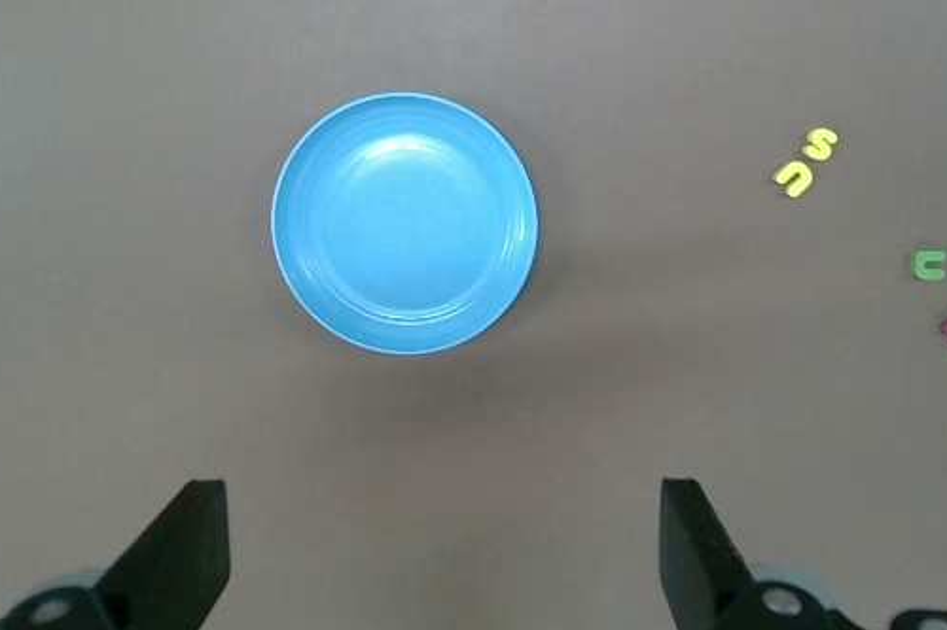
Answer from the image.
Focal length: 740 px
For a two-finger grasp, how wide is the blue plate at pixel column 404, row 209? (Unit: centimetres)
19.7 centimetres
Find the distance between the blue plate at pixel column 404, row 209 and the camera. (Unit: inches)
22.1 inches
